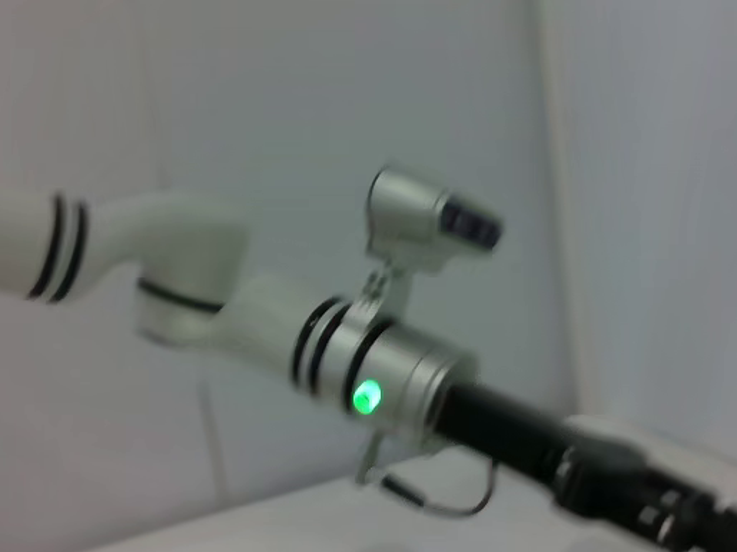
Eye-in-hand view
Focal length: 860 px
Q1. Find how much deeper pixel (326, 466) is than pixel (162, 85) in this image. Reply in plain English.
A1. From the camera, pixel (326, 466) is more distant than pixel (162, 85) by 12.0 cm.

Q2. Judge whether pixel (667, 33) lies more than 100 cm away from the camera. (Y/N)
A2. N

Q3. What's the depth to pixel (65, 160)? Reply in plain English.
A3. The distance between the camera and pixel (65, 160) comes out to 67.8 cm.

